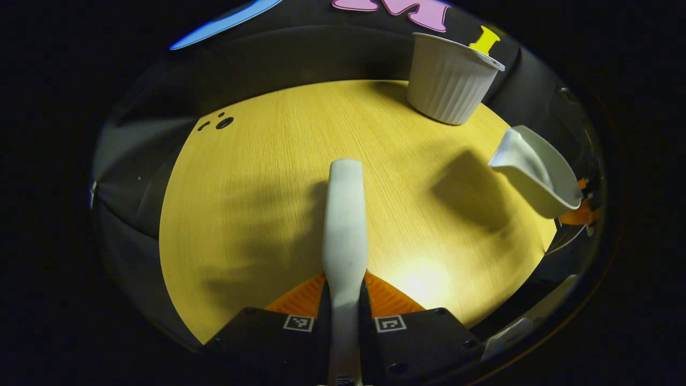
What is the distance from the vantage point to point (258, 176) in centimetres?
22.9

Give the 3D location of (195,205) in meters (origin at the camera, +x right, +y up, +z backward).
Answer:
(-0.238, -0.018, -0.202)

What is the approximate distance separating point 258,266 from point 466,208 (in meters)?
0.29

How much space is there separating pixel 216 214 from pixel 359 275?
0.21m

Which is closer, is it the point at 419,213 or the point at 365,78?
the point at 419,213

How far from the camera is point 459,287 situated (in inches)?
5.88

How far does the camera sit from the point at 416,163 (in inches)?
9.62

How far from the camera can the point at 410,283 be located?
159 millimetres

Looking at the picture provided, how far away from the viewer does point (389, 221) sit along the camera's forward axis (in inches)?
7.81

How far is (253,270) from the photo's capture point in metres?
0.16

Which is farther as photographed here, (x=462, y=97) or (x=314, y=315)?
(x=462, y=97)

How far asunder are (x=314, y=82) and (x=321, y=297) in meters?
0.54

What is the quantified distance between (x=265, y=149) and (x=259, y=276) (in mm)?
219

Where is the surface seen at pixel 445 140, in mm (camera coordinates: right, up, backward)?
(200, 124, -277)

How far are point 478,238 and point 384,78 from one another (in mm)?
555

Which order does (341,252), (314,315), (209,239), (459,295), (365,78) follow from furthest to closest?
(365,78) → (209,239) → (459,295) → (341,252) → (314,315)

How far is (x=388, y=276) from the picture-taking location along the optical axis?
16.5 centimetres

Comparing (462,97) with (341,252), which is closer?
(341,252)

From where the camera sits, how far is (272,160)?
24.5cm

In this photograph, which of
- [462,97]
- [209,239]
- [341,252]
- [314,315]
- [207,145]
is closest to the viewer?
[314,315]

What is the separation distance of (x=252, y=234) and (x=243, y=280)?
0.227 feet

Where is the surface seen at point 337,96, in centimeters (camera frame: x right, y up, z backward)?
(-1.1, 27.0, -34.9)

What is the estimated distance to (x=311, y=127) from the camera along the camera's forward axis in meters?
0.28
